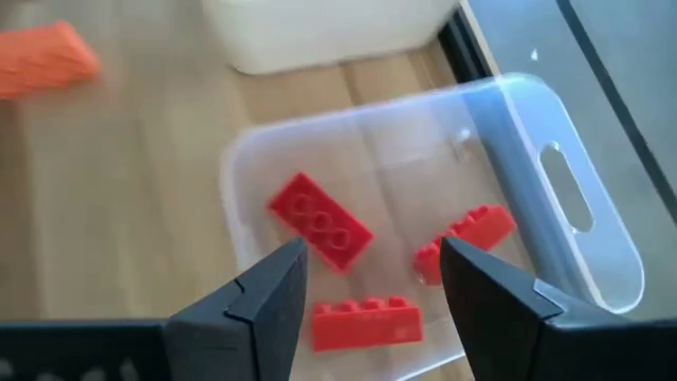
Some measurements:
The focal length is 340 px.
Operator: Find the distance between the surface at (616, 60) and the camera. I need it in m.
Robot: Around 1.53 metres.
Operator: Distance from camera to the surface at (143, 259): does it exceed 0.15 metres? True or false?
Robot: True.
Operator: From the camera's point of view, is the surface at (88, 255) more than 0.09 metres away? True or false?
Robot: True.
